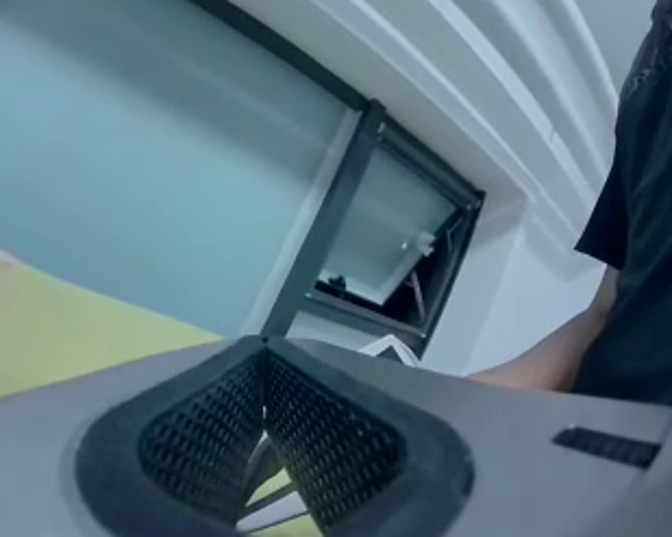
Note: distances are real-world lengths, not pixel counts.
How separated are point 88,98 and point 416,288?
5.873 feet

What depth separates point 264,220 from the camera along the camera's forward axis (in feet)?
4.08

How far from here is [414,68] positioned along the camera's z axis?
103.8 cm

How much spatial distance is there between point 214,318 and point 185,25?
1.13 m

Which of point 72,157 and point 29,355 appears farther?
point 72,157

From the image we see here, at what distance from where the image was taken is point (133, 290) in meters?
1.05

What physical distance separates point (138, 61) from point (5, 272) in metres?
0.81

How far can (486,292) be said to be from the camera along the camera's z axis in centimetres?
163.2

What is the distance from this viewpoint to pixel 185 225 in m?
1.08

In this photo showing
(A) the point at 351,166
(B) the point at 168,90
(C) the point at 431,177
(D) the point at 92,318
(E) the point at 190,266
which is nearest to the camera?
(D) the point at 92,318

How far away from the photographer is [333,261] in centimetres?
159.7

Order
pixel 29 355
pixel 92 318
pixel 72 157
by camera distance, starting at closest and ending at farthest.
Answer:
1. pixel 29 355
2. pixel 92 318
3. pixel 72 157

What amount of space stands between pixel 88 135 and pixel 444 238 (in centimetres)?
176.5

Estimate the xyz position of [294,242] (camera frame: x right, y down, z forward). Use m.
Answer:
(-0.163, -0.102, 1.321)

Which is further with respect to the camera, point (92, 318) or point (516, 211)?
point (516, 211)

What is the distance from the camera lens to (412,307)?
6.129 feet

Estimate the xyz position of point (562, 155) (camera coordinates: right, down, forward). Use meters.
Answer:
(1.128, -0.477, 1.456)

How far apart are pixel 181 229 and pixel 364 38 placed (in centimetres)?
91.9

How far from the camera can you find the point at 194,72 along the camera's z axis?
92.6 centimetres

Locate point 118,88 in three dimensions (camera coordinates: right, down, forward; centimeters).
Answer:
(-70.8, -57.3, 80.7)

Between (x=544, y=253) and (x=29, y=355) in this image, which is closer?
(x=29, y=355)

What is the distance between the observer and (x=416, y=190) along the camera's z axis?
1674 mm

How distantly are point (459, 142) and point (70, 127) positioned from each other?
151.1 centimetres
